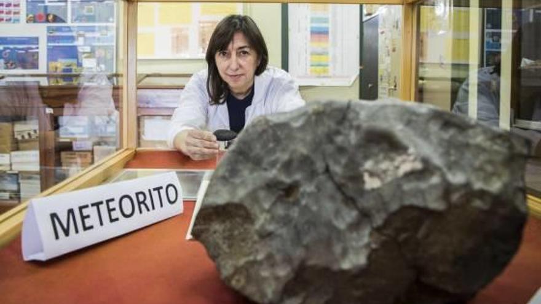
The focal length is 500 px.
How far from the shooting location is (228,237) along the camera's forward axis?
553 mm

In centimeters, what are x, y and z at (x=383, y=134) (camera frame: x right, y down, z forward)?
(11, -2, 47)

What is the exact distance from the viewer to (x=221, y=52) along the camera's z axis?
4.65ft

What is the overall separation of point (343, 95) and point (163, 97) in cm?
108

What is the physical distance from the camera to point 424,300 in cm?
53

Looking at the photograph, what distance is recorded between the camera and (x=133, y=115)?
163 cm

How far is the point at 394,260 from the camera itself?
1.56 feet

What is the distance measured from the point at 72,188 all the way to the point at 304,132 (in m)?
0.70

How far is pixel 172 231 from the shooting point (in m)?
0.83

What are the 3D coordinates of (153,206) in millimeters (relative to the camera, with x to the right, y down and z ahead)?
(-203, 94, 868)

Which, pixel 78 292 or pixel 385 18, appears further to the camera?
pixel 385 18

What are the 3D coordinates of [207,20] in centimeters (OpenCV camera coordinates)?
(-37, -77, 295)

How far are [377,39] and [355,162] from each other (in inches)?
98.2

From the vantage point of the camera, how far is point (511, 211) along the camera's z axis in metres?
0.46

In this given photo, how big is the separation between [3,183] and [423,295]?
0.99m

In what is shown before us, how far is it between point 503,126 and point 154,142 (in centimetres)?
138

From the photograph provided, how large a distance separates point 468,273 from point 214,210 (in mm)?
268

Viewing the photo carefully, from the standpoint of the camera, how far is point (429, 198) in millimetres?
440

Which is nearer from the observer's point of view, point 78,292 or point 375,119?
point 375,119

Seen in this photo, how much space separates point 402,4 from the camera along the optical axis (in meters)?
1.56

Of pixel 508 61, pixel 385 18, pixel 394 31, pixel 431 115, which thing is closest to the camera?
pixel 431 115

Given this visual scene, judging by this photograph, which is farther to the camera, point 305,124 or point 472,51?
point 472,51

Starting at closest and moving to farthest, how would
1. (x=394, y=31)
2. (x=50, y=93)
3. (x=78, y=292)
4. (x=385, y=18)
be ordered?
1. (x=78, y=292)
2. (x=50, y=93)
3. (x=394, y=31)
4. (x=385, y=18)
